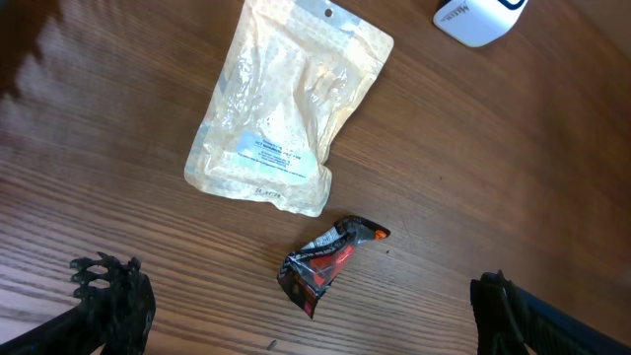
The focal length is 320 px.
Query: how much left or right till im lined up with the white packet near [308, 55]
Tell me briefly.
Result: Close to 1 cm to the left.
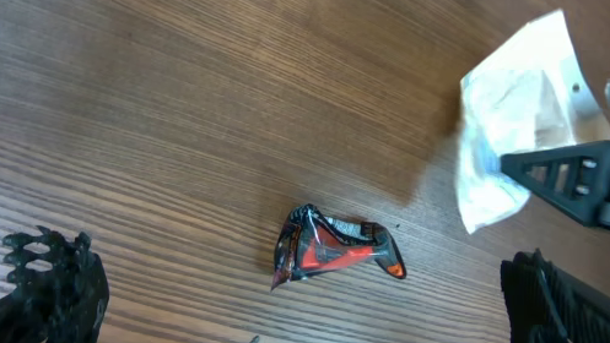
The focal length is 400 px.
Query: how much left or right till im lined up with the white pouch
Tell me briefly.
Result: Close to 20 cm to the right.
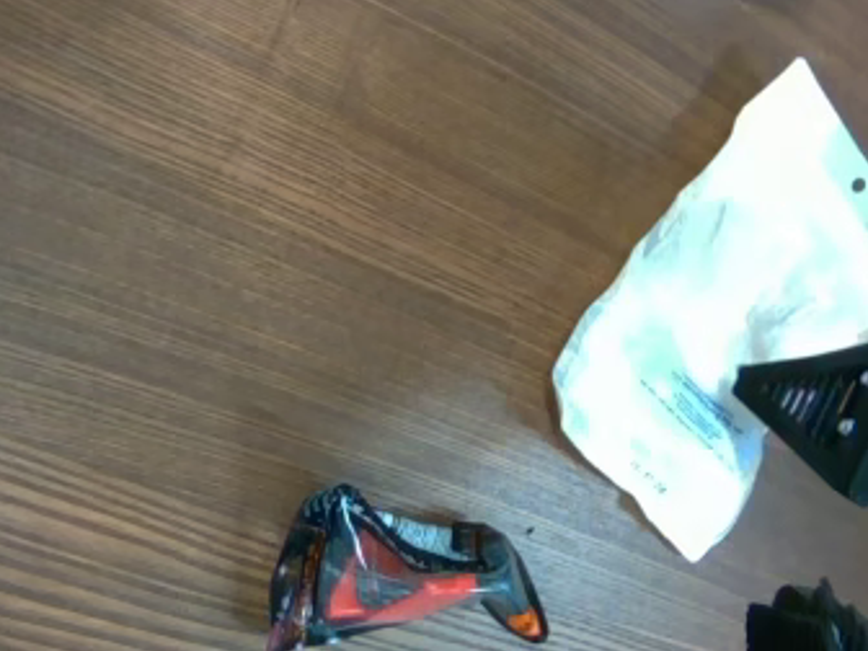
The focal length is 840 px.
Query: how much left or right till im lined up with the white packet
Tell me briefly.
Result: Close to 24 cm to the right.
